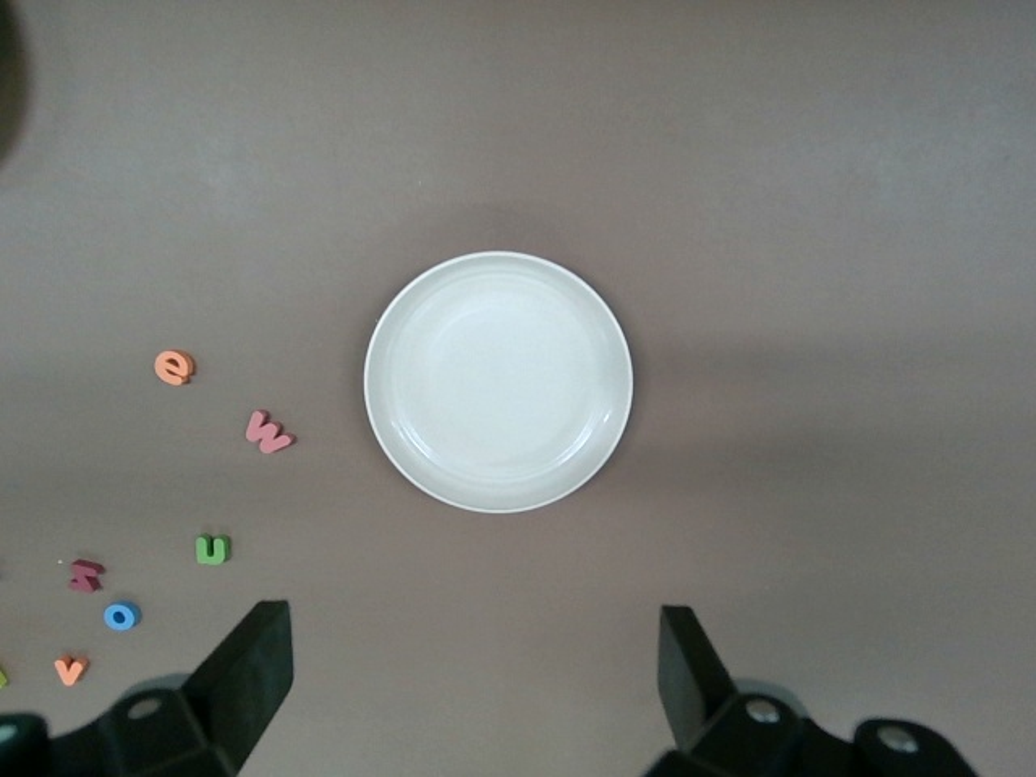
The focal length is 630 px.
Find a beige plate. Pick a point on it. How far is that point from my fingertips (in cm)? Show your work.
Where the fingertips would meet: at (480, 619), depth ≈ 16.4 cm
Beige plate: at (499, 381), depth ≈ 48.3 cm
Forward = object depth - fingertip depth = 48.3 - 16.4 = 31.9 cm
Right of the fingertips ≈ -0.7 cm
Down from the fingertips ≈ -6.7 cm
Straight-line distance = √(forward² + right² + down²) = √(31.9² + (-0.7)² + (-6.7)²) = 32.6 cm
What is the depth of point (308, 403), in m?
0.492
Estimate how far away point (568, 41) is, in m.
0.436
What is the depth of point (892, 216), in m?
0.463
